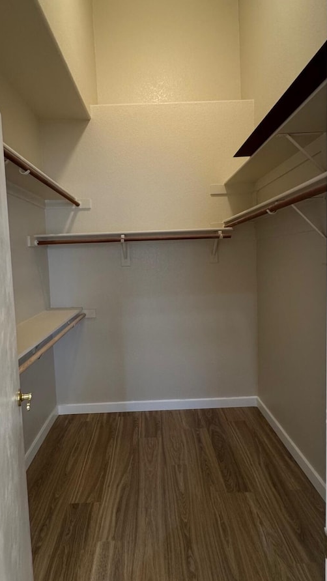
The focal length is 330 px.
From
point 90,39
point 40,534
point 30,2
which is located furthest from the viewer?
point 90,39

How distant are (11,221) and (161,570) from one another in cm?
178

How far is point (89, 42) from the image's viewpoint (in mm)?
2359

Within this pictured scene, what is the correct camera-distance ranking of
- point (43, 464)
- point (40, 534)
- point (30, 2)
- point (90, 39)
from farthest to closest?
point (90, 39) → point (43, 464) → point (40, 534) → point (30, 2)

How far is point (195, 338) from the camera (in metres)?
2.63

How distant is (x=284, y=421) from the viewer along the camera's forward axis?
2176mm

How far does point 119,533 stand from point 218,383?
1353 mm

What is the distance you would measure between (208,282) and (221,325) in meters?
0.36

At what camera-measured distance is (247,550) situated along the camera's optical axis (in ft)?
4.74

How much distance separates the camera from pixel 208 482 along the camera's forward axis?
1839 millimetres

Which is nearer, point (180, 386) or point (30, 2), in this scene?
point (30, 2)

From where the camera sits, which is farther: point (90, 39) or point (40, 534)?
point (90, 39)

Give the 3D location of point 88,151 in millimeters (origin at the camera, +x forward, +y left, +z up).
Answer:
(2423, 560, 1037)

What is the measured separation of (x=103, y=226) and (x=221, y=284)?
1006 mm

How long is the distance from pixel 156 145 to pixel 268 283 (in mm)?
1294

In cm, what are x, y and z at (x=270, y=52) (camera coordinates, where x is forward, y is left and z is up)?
(198, -65, 145)

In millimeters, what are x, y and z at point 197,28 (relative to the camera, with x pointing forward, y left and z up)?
(2568, -266, 2076)

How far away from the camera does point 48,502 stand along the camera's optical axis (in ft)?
5.66

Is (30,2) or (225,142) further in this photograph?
(225,142)

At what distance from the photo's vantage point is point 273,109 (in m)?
1.28

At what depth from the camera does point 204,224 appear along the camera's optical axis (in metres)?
2.54

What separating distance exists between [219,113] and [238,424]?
226 cm

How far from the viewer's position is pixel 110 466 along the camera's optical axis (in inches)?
78.7
